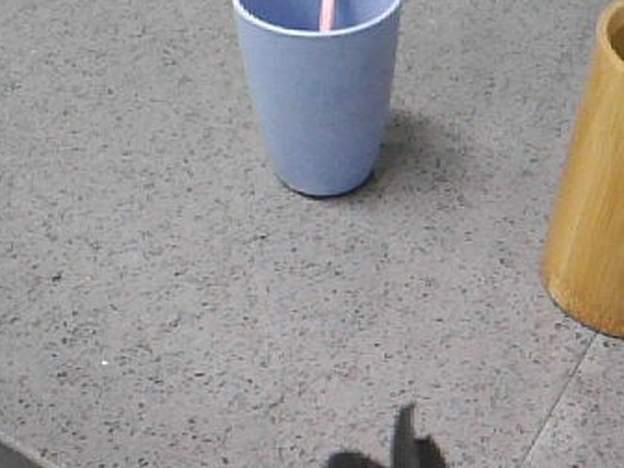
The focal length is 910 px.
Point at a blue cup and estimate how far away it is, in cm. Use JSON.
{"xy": [320, 84], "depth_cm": 41.2}
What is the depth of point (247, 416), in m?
0.384
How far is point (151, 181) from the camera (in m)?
0.487
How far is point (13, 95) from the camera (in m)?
0.536
